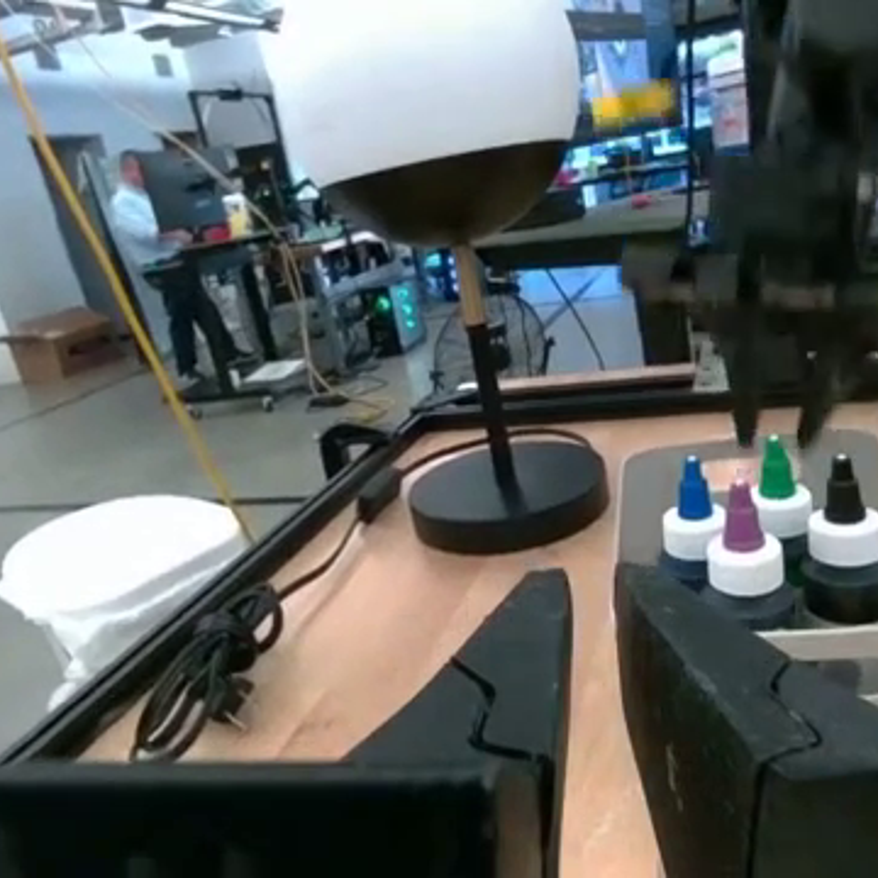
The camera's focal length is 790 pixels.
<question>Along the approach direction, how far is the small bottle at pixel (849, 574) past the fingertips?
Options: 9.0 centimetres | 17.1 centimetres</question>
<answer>17.1 centimetres</answer>
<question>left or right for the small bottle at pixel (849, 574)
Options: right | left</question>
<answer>right</answer>
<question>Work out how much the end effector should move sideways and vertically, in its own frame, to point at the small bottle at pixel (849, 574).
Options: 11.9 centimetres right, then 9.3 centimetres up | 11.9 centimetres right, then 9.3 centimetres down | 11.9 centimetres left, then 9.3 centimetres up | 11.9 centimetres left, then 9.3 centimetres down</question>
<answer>11.9 centimetres right, then 9.3 centimetres down</answer>
